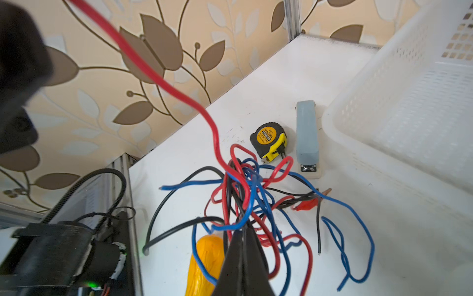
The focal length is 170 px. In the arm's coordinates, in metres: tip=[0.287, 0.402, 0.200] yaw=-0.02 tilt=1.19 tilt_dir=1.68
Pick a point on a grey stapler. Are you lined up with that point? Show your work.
Grey stapler: pixel (307, 133)
Going straight down, the gripper lands at: (284, 271)
Gap right in the picture ≈ 0.075 m
Gap up in the picture ≈ 0.167 m
Picture right, in the arm's axes = (cos(yaw), sin(yaw)) = (cos(-0.02), sin(-0.02)) = (1.000, -0.020)
Picture up, in the arm's axes = (-sin(yaw), cos(yaw)) = (0.020, 1.000)
Move = gap right · picture right + gap up · picture up = 0.075 · (1.000, -0.020) + 0.167 · (0.020, 1.000) = (0.078, 0.166) m
Goal = tip + move = (0.287, 0.402) + (0.078, 0.166) = (0.365, 0.568) m
Distance to move = √(0.078² + 0.166²) = 0.183 m
Lined up (within 0.02 m)? 0.183 ≥ 0.02, so no
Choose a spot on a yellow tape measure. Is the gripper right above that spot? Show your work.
Yellow tape measure: pixel (271, 139)
Going straight down, the gripper lands at: (284, 271)
Gap right in the picture ≈ 0.013 m (as if seen from straight overhead; perspective puts the point's pixel left of the landing spot)
Gap up in the picture ≈ 0.193 m
Picture right, in the arm's axes = (cos(yaw), sin(yaw)) = (cos(-0.02), sin(-0.02)) = (1.000, -0.020)
Picture up, in the arm's axes = (-sin(yaw), cos(yaw)) = (0.020, 1.000)
Move = gap right · picture right + gap up · picture up = 0.013 · (1.000, -0.020) + 0.193 · (0.020, 1.000) = (0.017, 0.193) m
Goal = tip + move = (0.287, 0.402) + (0.017, 0.193) = (0.304, 0.595) m
Distance to move = √(0.017² + 0.193²) = 0.194 m
Lined up (within 0.02 m)? 0.194 ≥ 0.02, so no
